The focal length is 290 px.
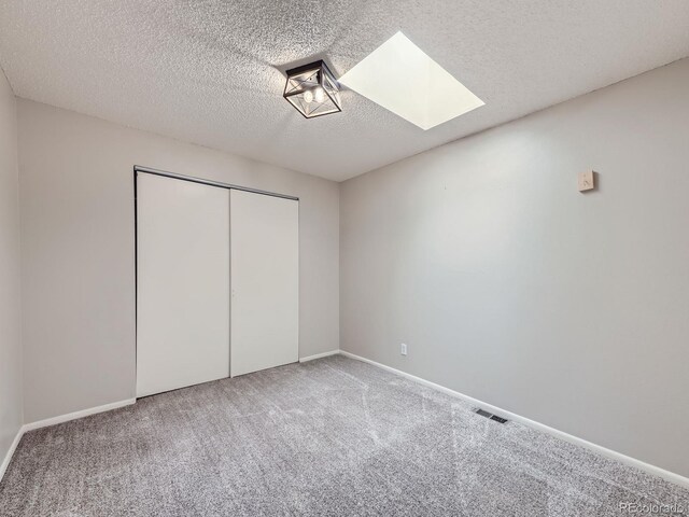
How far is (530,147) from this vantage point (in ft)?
7.48

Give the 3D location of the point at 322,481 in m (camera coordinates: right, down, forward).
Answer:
(-0.13, 1.27, 1.65)

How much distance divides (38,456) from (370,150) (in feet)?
11.4

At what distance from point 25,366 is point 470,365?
3531 mm

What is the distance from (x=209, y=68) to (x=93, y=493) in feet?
8.26

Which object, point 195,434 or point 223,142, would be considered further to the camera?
point 223,142

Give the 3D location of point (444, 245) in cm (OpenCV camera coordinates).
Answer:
(98, -13, 286)

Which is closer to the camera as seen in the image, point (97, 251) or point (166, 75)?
point (166, 75)

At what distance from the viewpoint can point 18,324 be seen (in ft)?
6.81

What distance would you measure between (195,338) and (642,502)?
3.42 meters

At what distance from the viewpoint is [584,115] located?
6.63 ft

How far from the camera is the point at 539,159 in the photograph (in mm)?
2227

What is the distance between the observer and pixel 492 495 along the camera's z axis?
1.56 meters

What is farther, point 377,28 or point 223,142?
point 223,142

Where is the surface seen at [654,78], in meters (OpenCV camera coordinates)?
(1.88, -1.09, 1.76)

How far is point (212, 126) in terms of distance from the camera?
2.57 m

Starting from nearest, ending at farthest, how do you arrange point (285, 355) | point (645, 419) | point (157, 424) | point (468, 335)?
point (645, 419), point (157, 424), point (468, 335), point (285, 355)

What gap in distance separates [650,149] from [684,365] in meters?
1.28

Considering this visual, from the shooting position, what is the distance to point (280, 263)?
359 cm

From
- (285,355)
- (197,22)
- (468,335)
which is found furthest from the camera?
(285,355)

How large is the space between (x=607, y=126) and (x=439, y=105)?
3.81 ft

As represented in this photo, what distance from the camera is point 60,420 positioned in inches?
88.4

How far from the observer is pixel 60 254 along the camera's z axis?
2.28m
